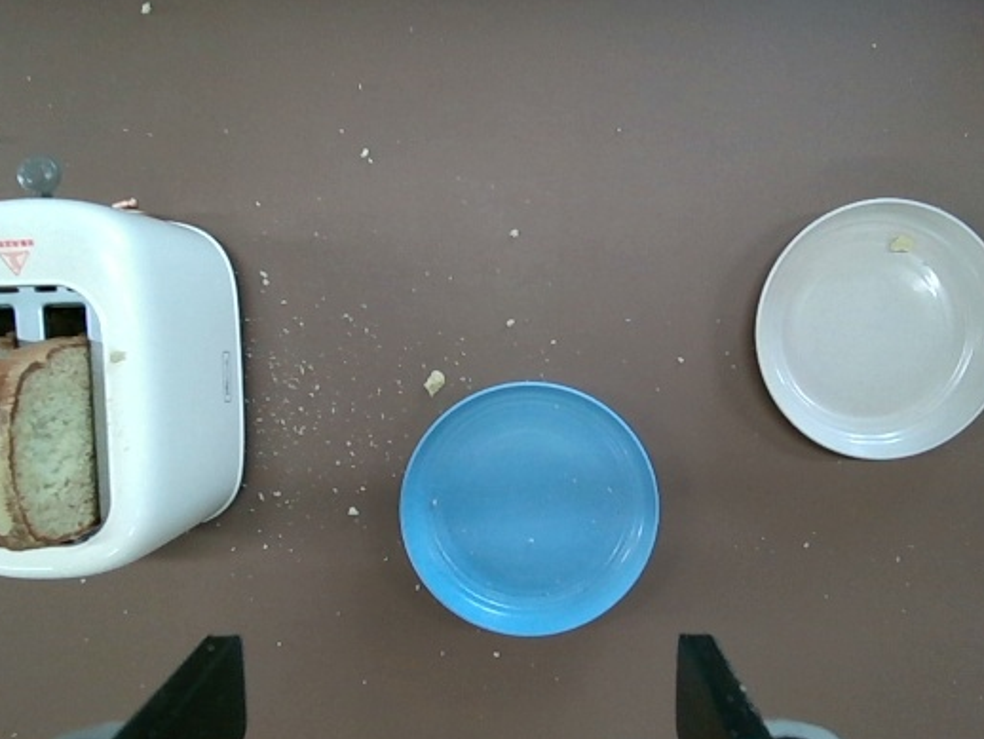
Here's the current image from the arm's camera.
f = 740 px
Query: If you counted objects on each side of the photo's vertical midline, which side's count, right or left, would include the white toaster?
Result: left
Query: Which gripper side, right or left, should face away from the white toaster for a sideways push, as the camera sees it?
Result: right
